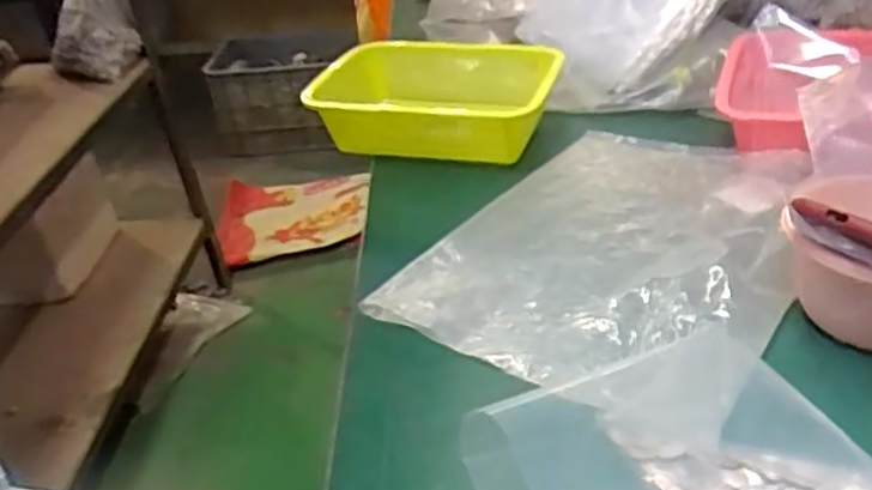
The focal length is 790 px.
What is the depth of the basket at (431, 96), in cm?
92.3
